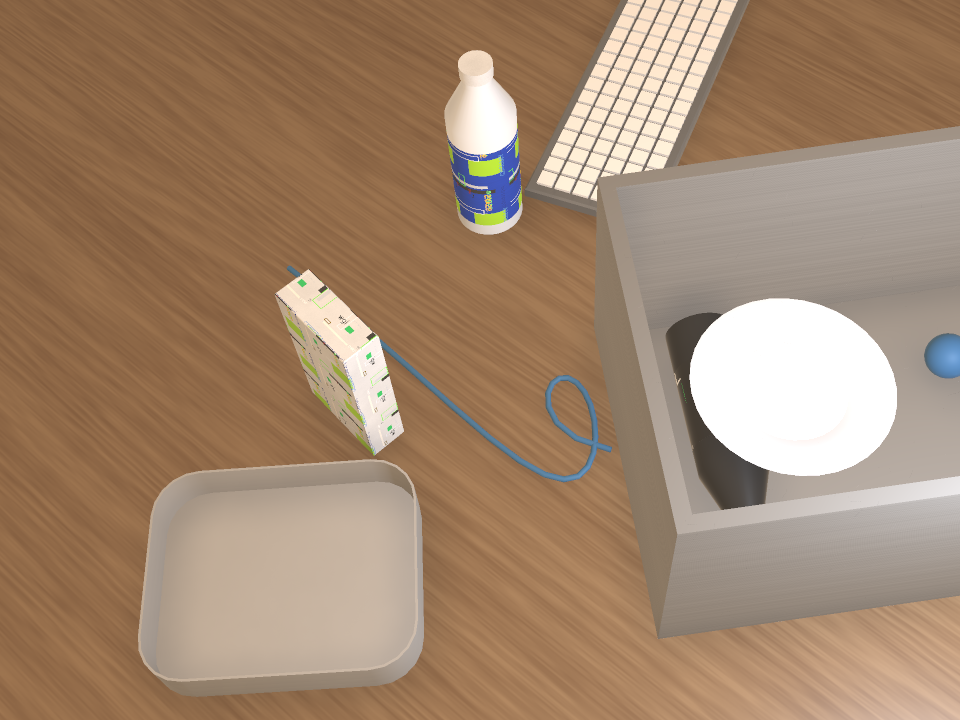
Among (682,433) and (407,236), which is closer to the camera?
(682,433)

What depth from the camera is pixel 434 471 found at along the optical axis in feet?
3.487

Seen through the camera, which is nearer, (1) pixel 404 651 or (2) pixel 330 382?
(1) pixel 404 651

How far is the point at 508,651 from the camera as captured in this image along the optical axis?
977 mm

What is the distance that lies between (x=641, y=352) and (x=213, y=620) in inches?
16.90

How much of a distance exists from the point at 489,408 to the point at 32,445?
0.420 meters

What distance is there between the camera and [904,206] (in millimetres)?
1001

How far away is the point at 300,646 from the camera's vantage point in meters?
0.987

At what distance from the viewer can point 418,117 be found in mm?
1274

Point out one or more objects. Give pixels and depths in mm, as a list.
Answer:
- bottle (483, 148): 1079 mm
- tray (283, 579): 1018 mm

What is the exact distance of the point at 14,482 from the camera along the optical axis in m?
1.086

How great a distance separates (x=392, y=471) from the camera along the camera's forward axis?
1.031 metres

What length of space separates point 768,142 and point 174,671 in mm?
759

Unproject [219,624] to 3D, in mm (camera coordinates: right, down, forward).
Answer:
(-216, 219, 1002)

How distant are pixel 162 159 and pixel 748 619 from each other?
0.754 metres

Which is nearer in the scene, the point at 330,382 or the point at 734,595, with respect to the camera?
the point at 734,595

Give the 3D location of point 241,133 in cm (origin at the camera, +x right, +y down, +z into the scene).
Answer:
(-25.3, -24.0, 128.0)

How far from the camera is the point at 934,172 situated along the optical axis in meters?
0.966
